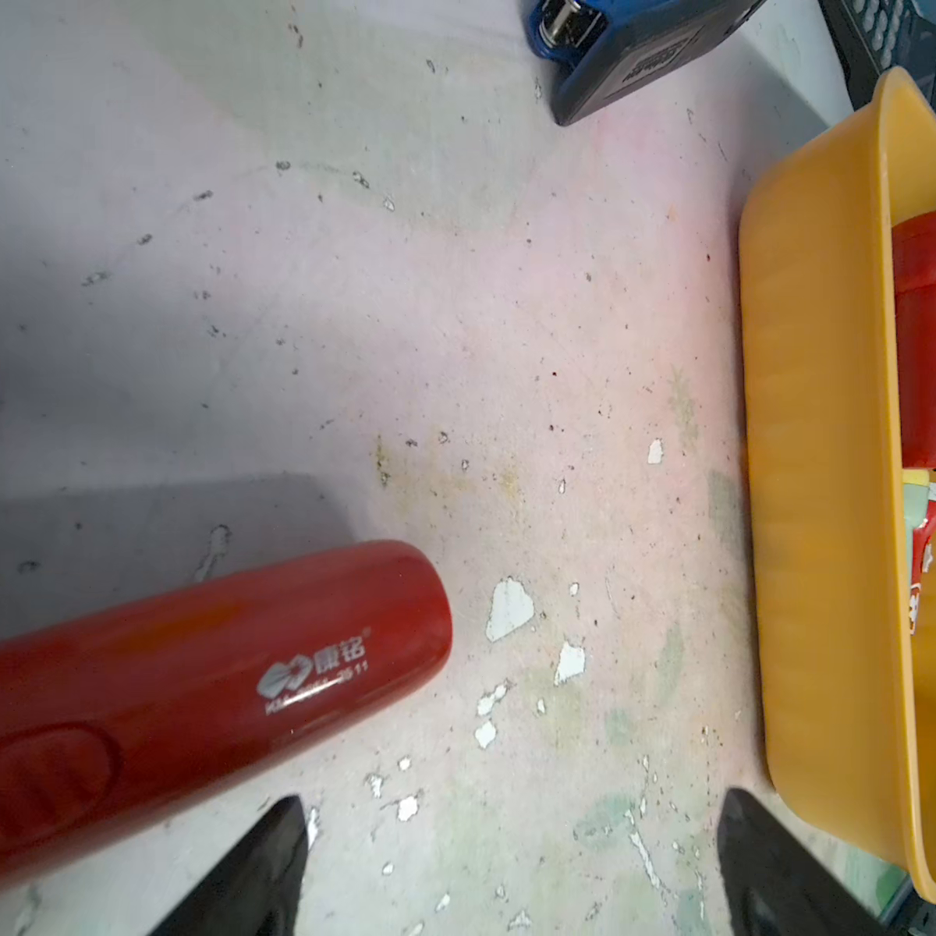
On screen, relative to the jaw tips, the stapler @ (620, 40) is higher.
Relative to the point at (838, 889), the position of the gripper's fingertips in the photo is higher.
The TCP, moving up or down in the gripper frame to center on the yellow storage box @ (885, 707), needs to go 8 centimetres down.
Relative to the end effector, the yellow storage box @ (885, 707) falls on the right.
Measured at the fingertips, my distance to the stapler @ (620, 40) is 21 centimetres.
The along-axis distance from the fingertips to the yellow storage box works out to 10 centimetres.
